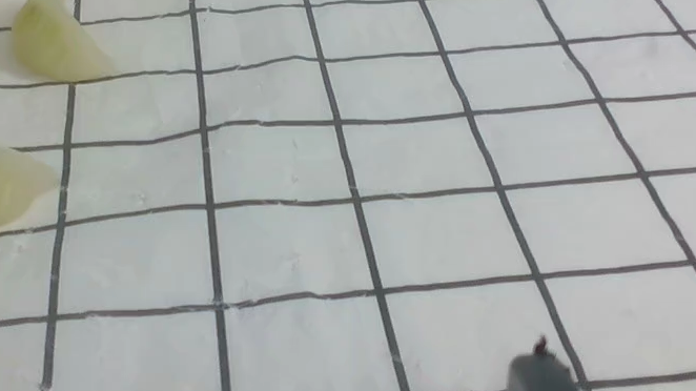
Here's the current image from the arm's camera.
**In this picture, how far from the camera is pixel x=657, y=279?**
29.1 cm

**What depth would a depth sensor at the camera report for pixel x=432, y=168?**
32.4 cm

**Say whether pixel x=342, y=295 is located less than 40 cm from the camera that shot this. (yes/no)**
Yes

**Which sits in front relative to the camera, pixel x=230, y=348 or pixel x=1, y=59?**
Pixel x=230, y=348

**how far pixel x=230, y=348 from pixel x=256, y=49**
14.6 cm

